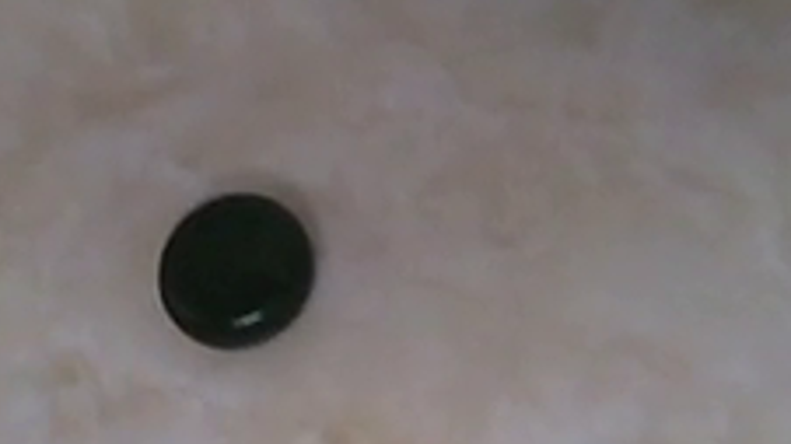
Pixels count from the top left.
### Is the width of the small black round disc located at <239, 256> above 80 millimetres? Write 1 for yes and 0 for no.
0

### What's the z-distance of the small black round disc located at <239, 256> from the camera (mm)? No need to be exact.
Approximately 415 millimetres.

